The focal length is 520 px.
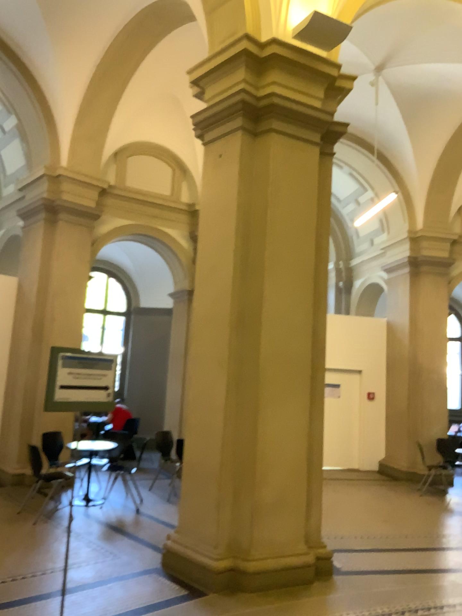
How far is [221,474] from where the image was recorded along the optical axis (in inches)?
173

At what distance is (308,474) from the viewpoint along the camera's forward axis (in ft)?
15.6

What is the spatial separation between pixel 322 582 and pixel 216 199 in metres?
3.49

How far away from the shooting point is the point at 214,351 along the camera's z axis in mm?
4559

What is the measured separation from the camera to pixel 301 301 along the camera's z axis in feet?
15.8

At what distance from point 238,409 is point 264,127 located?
2.56 m

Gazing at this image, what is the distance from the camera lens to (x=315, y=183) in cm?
497

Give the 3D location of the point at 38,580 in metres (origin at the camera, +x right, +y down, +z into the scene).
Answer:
(-1.51, 2.20, 4.09)

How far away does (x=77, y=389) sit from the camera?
334cm

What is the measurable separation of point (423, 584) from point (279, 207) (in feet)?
11.7

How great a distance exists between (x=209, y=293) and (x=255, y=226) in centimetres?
73

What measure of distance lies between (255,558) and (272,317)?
2.00 meters

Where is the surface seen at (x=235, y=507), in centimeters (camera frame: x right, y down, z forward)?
(5, 174, 435)

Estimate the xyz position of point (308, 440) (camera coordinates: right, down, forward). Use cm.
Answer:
(72, 129, 481)

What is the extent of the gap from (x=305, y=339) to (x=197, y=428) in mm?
1279

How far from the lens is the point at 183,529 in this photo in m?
4.43

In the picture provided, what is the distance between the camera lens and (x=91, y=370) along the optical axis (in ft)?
11.0

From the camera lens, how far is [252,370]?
4.48 metres
